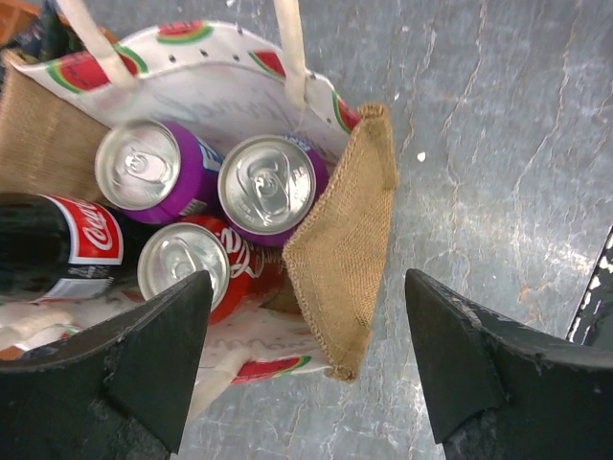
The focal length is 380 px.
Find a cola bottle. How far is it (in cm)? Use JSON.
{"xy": [56, 249], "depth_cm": 17.7}
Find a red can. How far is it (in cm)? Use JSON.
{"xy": [182, 264], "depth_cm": 20.2}
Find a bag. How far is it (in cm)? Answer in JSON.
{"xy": [347, 251], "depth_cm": 21.3}
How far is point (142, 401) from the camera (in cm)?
8.8
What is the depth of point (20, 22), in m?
0.321
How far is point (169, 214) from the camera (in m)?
0.219
